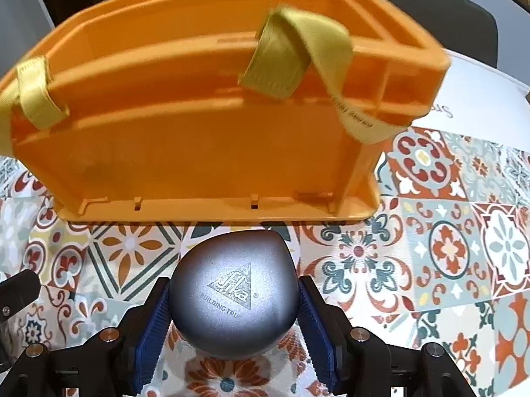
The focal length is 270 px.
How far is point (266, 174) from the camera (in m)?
0.17
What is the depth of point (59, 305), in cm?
19.2
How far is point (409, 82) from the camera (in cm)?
9.0
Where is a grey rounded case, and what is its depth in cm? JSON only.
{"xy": [233, 298], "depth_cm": 9.6}
